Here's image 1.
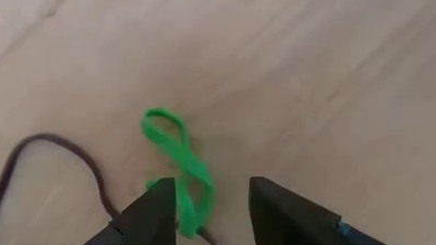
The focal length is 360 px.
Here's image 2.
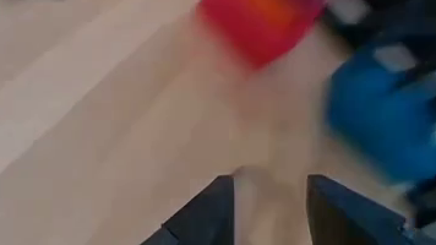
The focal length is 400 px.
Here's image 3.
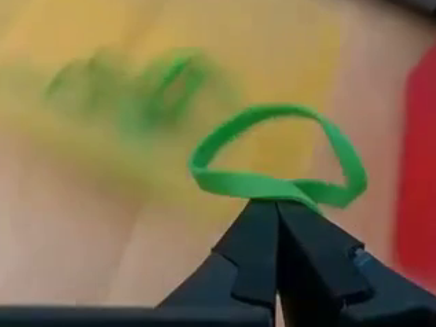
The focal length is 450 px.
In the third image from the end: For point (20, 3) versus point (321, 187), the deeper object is point (321, 187).
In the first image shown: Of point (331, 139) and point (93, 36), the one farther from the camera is point (331, 139).
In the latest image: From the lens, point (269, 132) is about 27.5 centimetres away.
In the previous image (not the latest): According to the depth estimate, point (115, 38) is 38.4 centimetres from the camera.
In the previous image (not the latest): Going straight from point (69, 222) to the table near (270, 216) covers 19.5 centimetres.
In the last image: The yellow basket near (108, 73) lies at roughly 25.8 centimetres from the camera.
